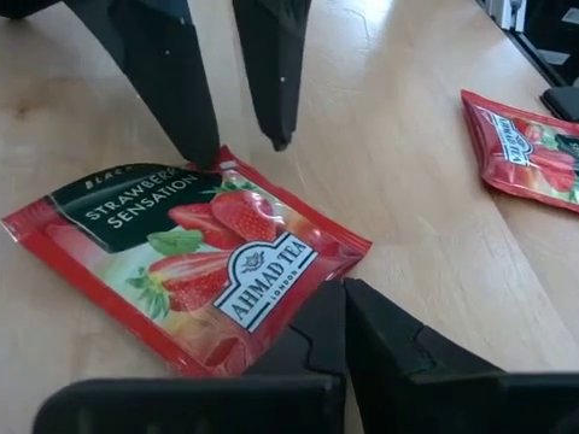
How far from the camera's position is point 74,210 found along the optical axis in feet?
0.36

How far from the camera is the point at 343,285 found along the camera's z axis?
100 mm

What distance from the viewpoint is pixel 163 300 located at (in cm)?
9.8

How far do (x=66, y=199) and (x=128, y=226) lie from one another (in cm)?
1.9

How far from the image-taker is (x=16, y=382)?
88mm

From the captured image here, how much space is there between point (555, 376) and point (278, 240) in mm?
86

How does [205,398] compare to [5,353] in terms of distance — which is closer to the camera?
[205,398]

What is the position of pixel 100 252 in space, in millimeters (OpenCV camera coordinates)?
(-49, 9, 103)

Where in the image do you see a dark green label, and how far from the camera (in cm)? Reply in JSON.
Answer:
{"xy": [134, 201], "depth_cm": 11.3}

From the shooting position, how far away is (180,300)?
3.90 inches

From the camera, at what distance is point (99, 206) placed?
111 mm

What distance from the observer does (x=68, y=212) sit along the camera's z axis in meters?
0.11

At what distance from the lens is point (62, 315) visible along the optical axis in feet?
0.32

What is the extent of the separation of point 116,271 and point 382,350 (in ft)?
0.23

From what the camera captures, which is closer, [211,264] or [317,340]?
[317,340]

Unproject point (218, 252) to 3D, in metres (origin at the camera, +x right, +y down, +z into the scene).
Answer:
(-0.019, 0.010, 0.108)

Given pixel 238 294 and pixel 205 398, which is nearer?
pixel 205 398
